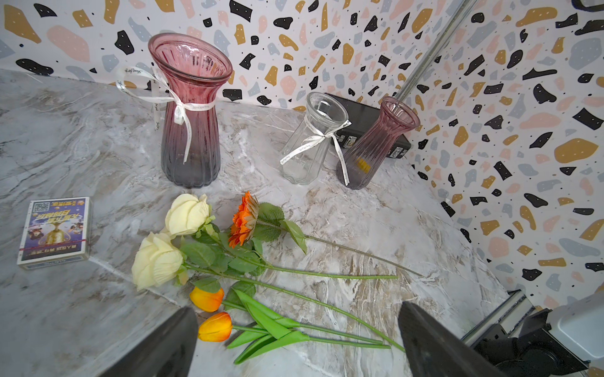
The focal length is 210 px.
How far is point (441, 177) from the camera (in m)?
0.78
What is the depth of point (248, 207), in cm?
35.0
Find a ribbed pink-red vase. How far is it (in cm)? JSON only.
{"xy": [193, 64], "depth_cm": 29.4}
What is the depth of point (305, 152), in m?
0.46
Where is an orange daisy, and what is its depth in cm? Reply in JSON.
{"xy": [244, 219], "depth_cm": 33.5}
